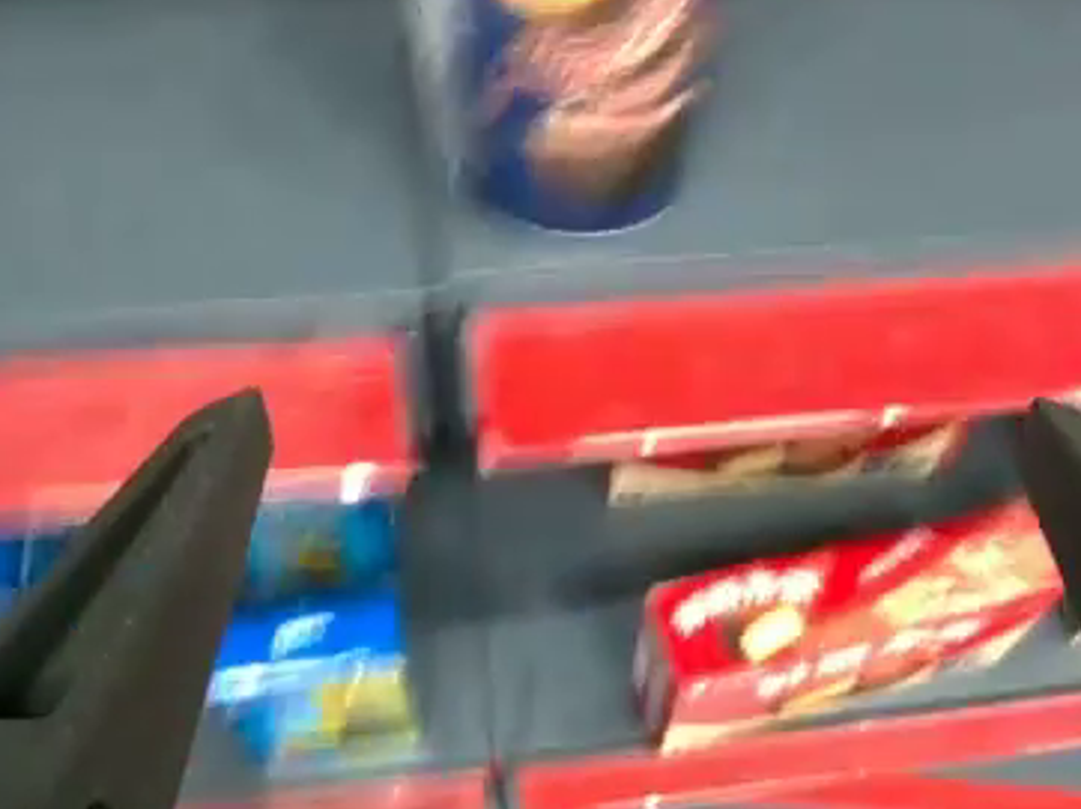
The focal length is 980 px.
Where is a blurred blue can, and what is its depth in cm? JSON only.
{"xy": [571, 70], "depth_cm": 21.0}
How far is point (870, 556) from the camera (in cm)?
50.4
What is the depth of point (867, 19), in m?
0.302
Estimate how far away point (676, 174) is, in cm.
25.0
